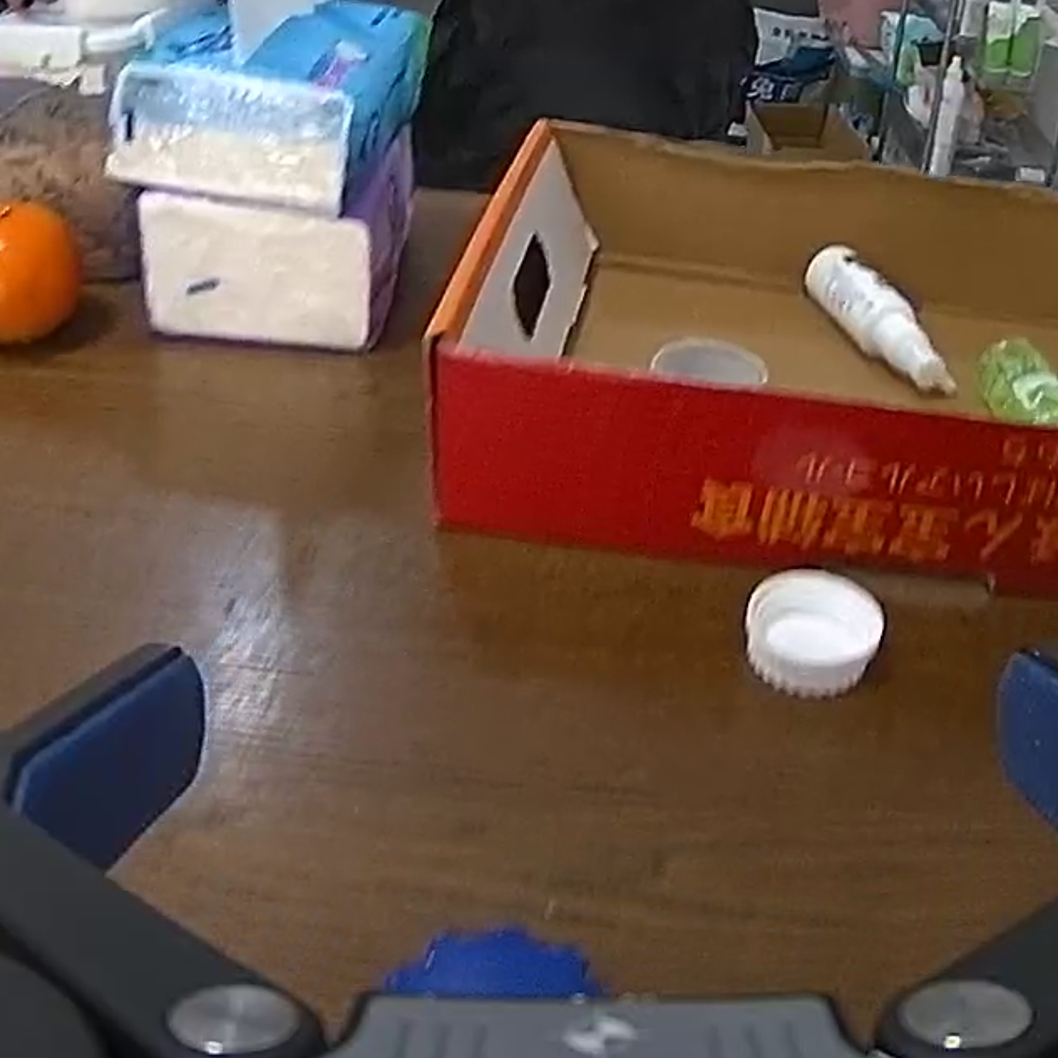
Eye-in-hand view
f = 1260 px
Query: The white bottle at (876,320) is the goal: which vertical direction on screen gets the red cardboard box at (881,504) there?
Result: Up
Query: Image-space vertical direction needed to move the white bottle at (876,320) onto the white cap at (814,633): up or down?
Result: Down
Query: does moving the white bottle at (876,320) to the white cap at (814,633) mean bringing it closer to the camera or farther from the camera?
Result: Closer
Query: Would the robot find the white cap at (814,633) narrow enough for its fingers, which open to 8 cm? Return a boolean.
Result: True
